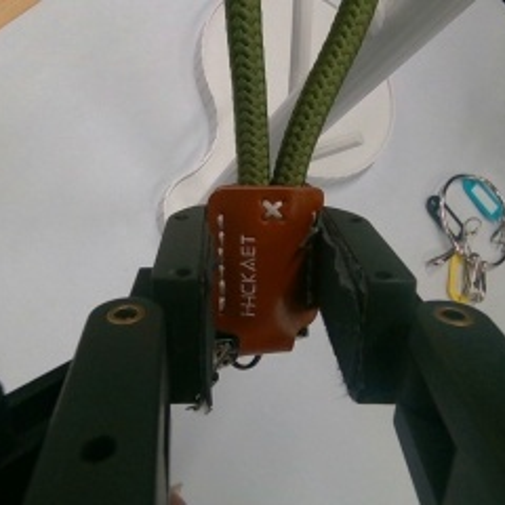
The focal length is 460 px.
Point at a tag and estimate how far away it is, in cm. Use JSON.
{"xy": [261, 215], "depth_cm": 10.2}
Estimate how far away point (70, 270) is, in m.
0.264
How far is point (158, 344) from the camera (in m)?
0.068
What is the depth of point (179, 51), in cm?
32.5
